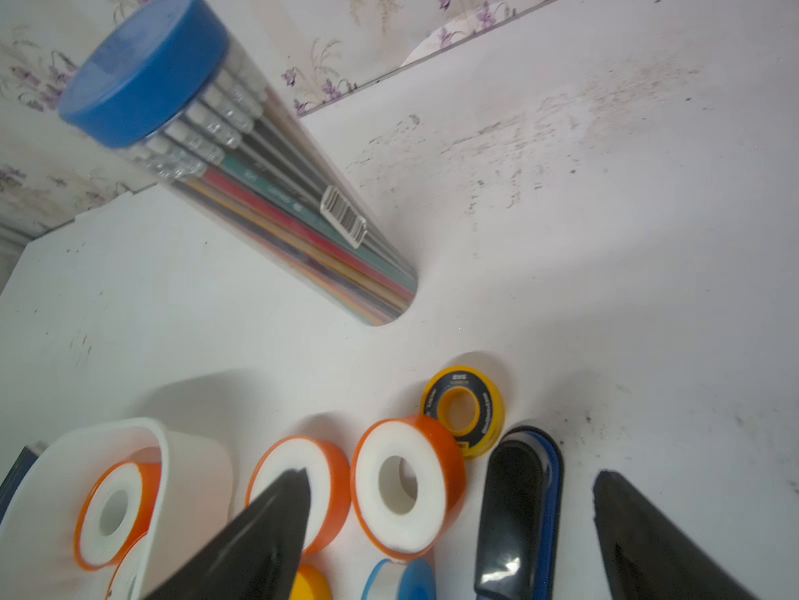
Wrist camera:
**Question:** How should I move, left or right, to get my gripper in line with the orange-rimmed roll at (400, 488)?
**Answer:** left

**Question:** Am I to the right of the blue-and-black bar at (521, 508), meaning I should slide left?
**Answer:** no

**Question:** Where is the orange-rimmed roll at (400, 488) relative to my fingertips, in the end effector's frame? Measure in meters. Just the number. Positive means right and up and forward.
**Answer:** [-0.03, -0.12, 0.08]

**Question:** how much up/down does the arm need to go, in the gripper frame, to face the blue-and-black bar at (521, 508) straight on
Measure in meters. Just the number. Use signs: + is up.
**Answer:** -0.06

